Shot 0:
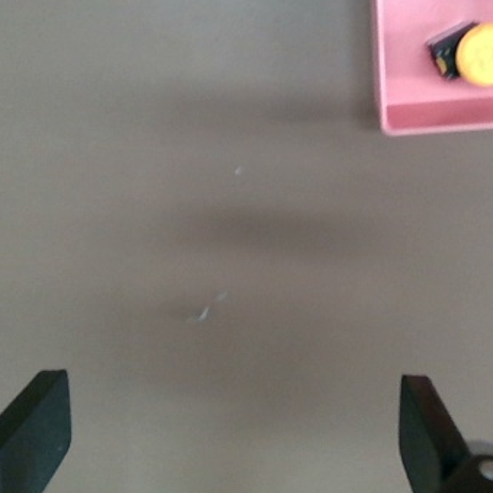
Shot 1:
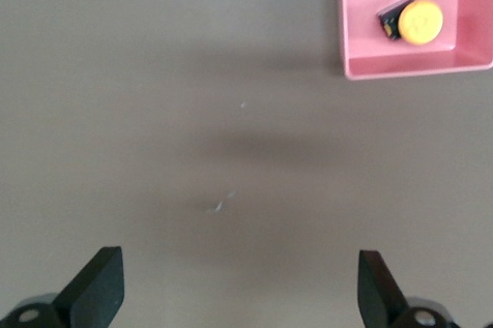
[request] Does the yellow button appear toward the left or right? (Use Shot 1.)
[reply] right
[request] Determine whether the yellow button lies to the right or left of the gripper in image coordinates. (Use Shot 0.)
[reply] right
